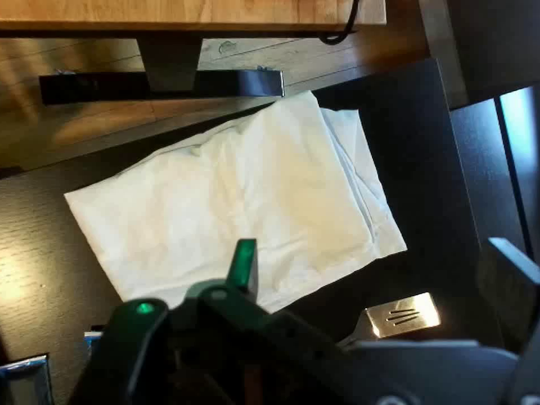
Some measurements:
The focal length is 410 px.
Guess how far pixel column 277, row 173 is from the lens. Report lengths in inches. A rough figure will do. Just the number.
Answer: 21
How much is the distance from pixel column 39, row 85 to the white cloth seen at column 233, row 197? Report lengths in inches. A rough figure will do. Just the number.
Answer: 38
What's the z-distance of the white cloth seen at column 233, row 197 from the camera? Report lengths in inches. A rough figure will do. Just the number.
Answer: 21
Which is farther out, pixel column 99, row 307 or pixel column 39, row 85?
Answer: pixel column 39, row 85
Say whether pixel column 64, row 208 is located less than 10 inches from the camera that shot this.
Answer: no
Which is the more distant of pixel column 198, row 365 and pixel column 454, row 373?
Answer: pixel column 198, row 365
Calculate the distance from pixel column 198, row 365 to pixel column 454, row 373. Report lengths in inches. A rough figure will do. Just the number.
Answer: 3
